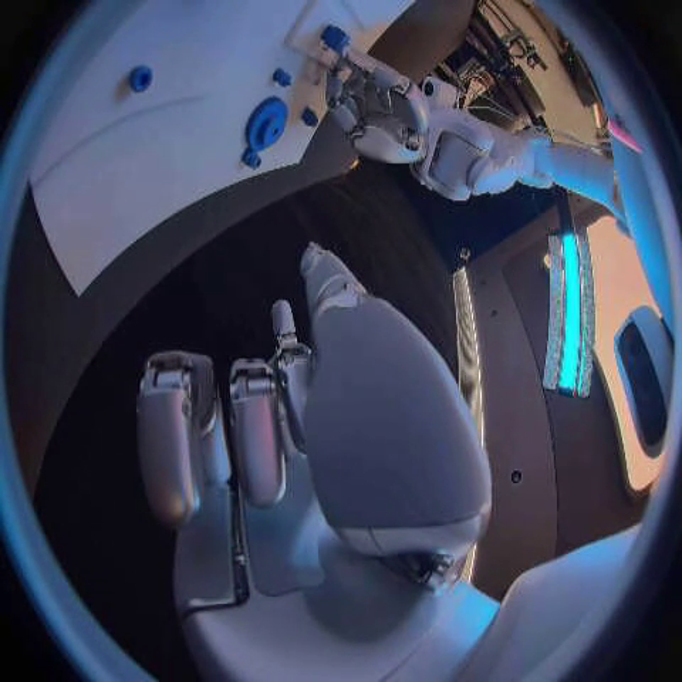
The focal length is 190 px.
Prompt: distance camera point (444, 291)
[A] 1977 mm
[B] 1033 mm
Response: A

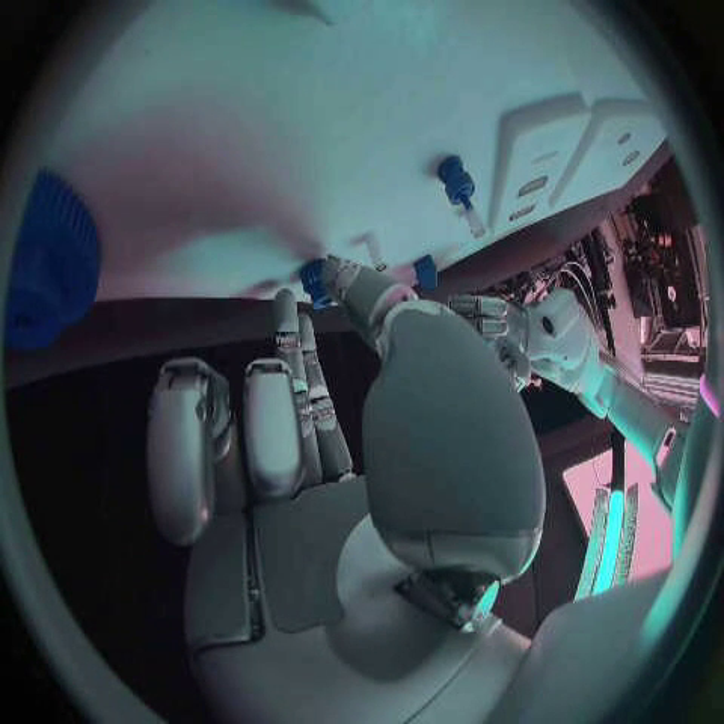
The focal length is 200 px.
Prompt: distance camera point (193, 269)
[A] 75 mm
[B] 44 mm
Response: A

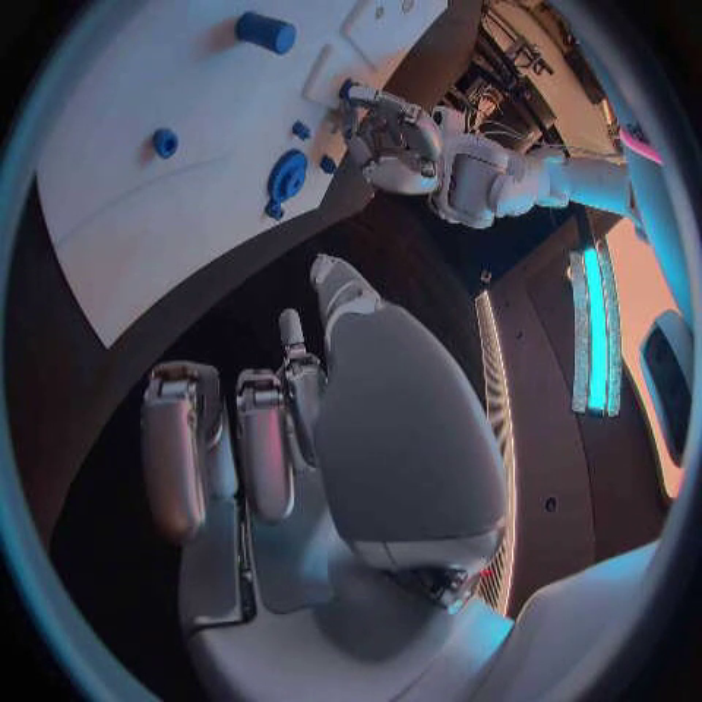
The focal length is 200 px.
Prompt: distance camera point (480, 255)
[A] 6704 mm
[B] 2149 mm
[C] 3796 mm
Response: B

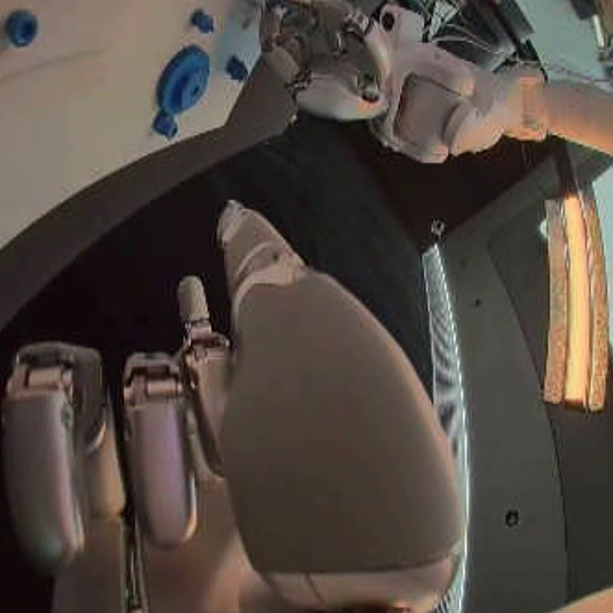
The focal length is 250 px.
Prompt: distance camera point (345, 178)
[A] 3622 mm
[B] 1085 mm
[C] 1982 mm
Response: C

